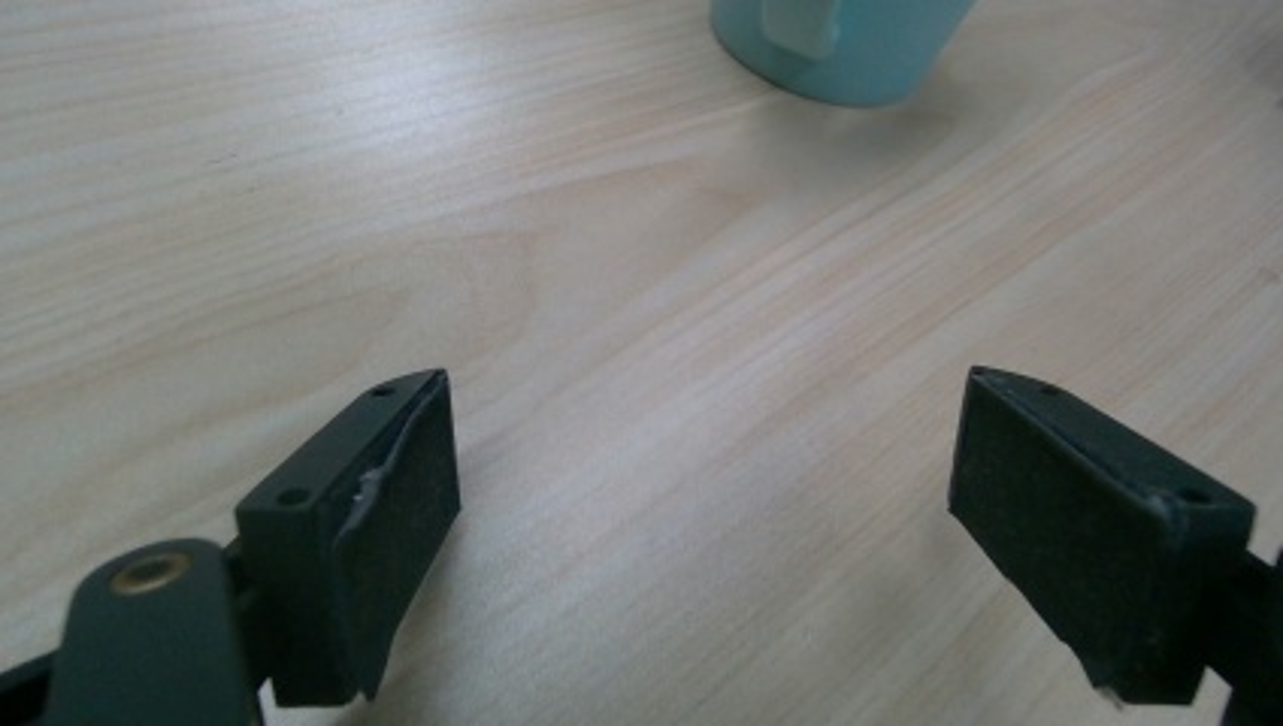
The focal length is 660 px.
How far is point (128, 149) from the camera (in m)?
0.133
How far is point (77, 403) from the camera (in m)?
0.104
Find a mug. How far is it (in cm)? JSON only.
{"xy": [848, 52], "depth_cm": 17.0}
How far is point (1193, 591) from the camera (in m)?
0.061
